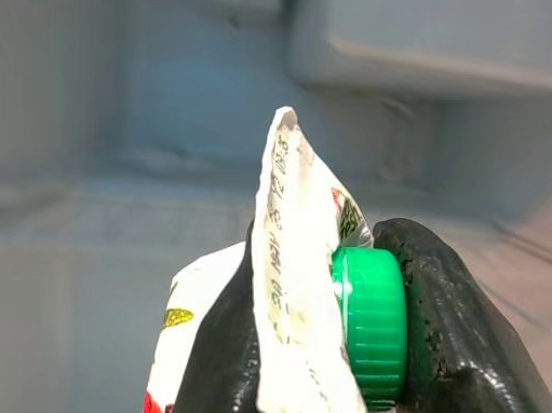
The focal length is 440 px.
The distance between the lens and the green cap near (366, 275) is 3 inches.
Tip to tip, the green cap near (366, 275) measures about 1 inch.
